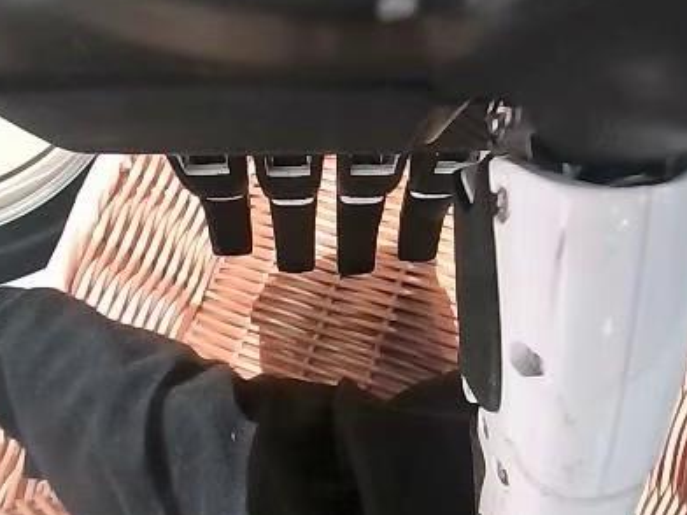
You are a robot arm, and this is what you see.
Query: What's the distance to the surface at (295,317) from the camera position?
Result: 33.1 centimetres from the camera.
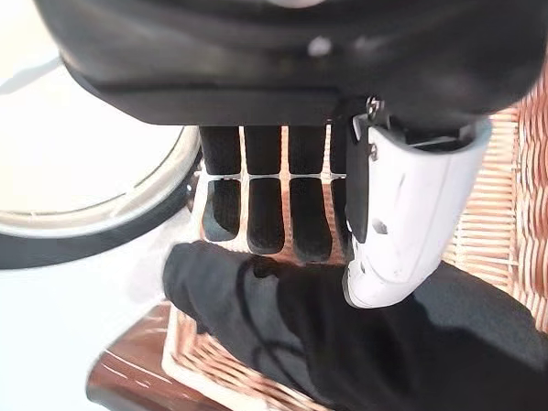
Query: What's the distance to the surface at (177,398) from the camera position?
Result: 26.8 centimetres from the camera.
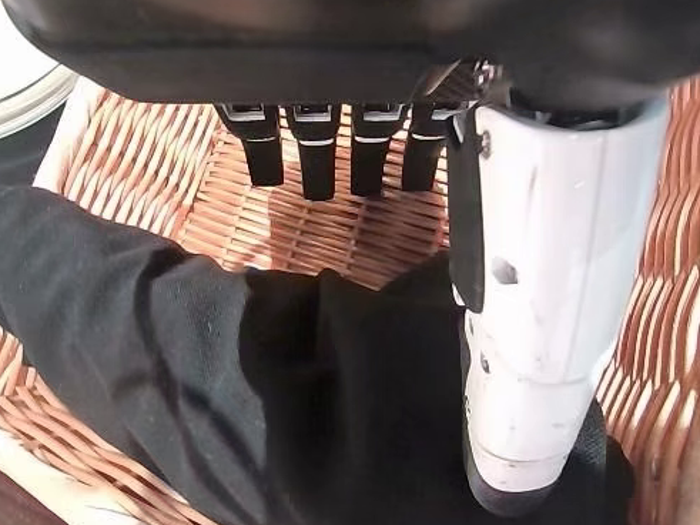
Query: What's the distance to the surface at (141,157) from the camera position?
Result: 26.8 centimetres from the camera.
